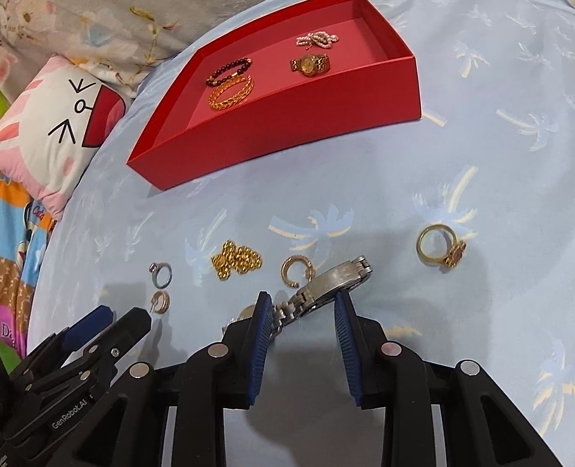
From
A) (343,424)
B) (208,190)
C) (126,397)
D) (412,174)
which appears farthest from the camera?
(208,190)

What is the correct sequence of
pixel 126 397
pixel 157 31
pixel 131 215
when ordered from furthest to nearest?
pixel 157 31 → pixel 131 215 → pixel 126 397

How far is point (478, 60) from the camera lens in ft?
0.488

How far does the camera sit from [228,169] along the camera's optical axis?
211mm

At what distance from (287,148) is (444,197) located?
116 millimetres

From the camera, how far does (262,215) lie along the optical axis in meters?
0.172

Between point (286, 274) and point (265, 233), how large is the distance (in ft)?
0.106

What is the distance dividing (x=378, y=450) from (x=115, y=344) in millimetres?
146

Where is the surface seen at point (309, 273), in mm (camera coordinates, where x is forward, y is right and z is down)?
(138, 12, 21)

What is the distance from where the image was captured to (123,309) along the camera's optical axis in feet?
0.642

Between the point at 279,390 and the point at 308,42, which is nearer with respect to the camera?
the point at 279,390

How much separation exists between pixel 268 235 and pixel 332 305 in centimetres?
6.1

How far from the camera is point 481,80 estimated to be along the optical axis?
0.467 feet

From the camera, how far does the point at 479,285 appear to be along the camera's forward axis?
0.321 ft

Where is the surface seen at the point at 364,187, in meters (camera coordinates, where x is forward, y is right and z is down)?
(0.148, 0.045, -0.027)

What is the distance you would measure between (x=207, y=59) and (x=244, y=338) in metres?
0.395

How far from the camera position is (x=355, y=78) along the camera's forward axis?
131 mm

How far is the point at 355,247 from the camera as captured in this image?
0.135 metres

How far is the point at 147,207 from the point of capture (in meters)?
0.246

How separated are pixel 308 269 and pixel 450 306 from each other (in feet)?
0.245

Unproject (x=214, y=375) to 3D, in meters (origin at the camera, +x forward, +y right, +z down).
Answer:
(0.068, -0.022, 0.042)

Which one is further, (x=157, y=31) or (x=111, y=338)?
(x=157, y=31)

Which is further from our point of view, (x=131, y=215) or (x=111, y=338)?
(x=131, y=215)
